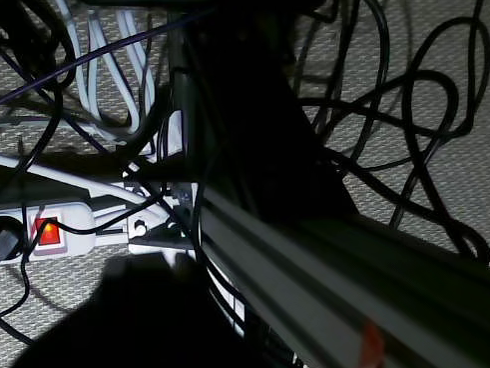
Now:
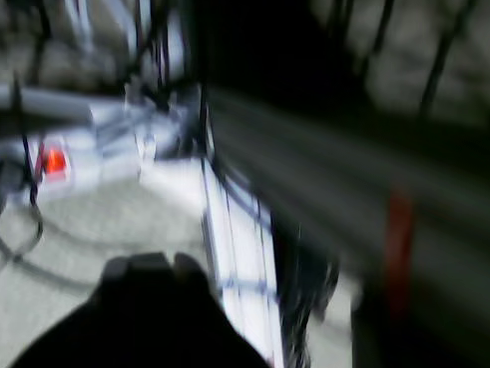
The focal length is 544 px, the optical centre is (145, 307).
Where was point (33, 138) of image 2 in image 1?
[32, 208]
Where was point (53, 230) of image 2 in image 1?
[38, 298]
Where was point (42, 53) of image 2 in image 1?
[49, 131]
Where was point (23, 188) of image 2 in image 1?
[15, 254]
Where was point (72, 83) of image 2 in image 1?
[73, 163]
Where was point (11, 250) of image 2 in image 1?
out of view
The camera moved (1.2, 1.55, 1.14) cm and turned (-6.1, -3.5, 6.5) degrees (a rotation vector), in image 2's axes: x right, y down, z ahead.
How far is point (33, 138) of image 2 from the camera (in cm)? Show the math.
In image 1: (32, 208)
Lens distortion: small
Corrected for the turn = (32, 208) rotated by (6.1, 3.5, -6.5) degrees = (50, 160)
Disparity in y = 160 - 138 = 22 px
Pixels from centre = 160 - 307 = -147 px
Depth = (focal length * move down - pixels from centre * move ahead) / disparity = (544 * 1.55 - (-147) * 1.14) / 22 = (843.2 - (-167.58)) / 22 = 1010.78 / 22 = 45.9 cm
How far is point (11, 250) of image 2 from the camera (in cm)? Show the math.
In image 1: out of view, so can't triangulate
Depth by eye ≈ 58.3 cm
